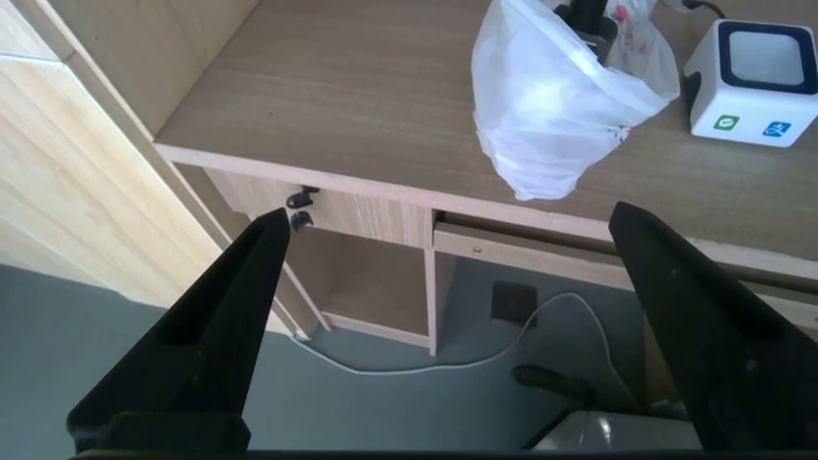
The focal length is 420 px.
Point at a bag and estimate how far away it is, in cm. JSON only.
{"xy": [561, 95], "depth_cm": 27.8}
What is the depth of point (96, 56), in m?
0.364
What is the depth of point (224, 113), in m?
0.434
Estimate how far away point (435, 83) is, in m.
0.455
